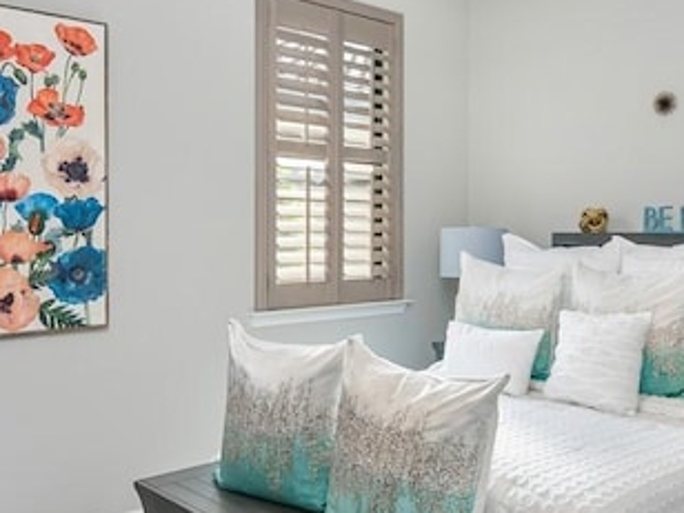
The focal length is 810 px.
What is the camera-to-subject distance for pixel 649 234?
3.74 m

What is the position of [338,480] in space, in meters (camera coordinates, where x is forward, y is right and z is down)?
(2.08, -0.01, 0.57)

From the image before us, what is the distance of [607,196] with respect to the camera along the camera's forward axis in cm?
417

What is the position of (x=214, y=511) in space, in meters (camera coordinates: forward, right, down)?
(2.33, -0.36, 0.72)

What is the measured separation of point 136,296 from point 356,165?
1416 mm

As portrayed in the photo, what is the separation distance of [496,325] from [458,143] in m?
1.87

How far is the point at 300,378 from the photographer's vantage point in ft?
7.50

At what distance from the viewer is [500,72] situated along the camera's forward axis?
4.69 m

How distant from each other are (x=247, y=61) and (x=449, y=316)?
2.01 meters

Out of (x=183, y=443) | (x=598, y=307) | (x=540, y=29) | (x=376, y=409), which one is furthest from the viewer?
(x=540, y=29)

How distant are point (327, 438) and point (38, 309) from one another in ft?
4.85

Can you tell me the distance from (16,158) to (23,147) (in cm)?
5

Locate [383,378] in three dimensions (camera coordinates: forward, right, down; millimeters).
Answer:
(2045, 105, 307)

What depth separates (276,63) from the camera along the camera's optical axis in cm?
389

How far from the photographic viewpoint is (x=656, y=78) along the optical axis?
3.95m

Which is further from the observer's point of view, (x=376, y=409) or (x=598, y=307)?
(x=598, y=307)

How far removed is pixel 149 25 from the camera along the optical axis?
11.3 feet

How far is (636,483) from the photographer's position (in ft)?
6.75

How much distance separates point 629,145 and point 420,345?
1.61 m

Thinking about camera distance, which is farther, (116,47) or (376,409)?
(116,47)

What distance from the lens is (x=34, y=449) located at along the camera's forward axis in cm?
318

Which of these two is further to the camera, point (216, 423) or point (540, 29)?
point (540, 29)

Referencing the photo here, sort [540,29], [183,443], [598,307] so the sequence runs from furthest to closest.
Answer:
[540,29] > [183,443] > [598,307]
